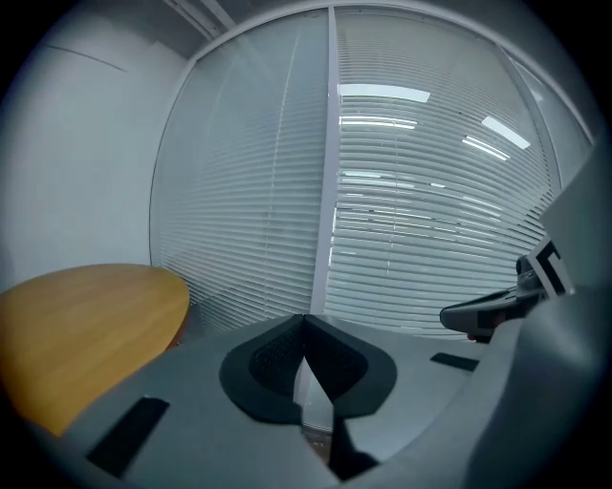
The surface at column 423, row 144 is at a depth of 0.252 m.
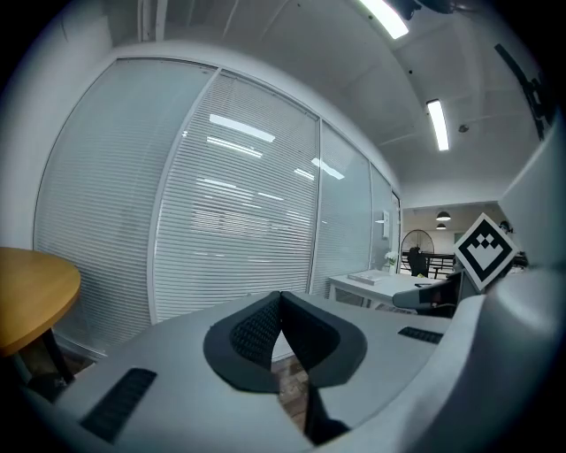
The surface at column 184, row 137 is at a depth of 0.512 m.
